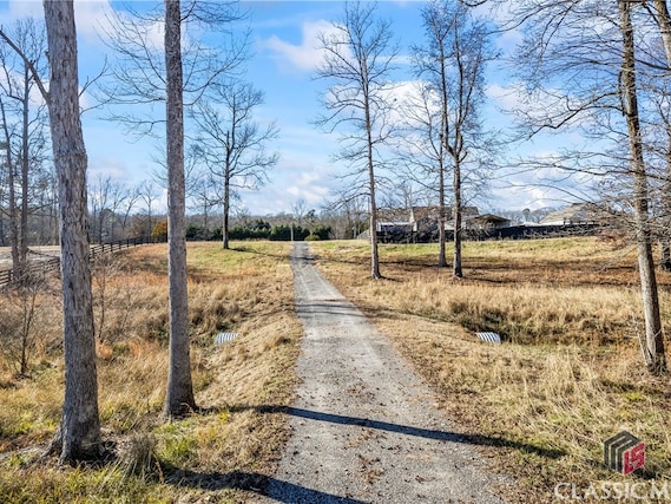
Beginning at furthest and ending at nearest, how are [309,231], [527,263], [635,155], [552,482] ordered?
[309,231] > [527,263] > [635,155] > [552,482]

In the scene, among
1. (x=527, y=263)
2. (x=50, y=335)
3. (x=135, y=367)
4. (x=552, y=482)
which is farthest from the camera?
(x=527, y=263)

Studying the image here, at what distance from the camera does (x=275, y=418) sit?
5.41 meters

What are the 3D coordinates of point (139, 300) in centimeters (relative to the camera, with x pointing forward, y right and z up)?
(1512, -758, -187)

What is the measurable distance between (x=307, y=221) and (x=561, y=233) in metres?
72.8

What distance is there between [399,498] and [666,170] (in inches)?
165

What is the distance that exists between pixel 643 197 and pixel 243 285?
15.9 meters

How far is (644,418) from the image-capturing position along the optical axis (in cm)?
514

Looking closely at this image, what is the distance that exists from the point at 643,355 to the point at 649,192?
16.0ft

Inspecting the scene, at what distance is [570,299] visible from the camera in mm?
13452

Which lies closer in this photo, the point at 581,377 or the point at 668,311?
the point at 581,377

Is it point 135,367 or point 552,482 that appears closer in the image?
point 552,482

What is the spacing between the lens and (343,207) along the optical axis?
18303 mm

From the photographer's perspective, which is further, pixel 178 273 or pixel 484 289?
pixel 484 289

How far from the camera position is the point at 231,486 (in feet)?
12.7

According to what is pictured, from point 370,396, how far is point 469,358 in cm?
250

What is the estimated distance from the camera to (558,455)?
430 cm

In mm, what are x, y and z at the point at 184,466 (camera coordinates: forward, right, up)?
(4281, -1649, -2341)

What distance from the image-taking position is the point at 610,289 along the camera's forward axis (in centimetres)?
1508

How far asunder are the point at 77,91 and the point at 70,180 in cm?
101

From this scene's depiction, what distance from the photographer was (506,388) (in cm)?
613

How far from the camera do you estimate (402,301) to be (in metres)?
14.1

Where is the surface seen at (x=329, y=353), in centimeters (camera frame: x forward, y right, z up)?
(853, -13, -218)
